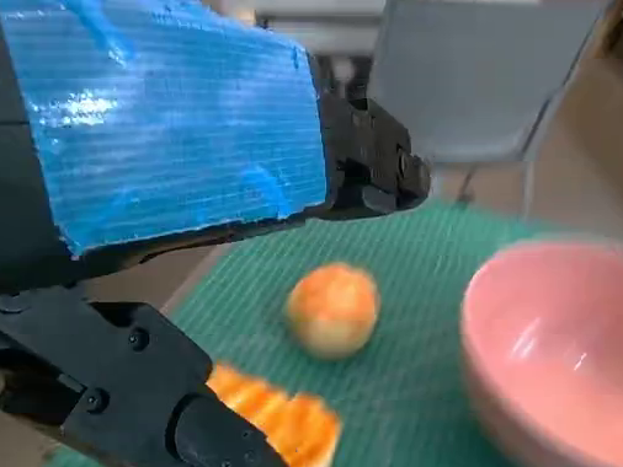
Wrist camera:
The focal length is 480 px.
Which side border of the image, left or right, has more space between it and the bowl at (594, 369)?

left

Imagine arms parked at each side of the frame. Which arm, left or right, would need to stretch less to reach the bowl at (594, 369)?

right

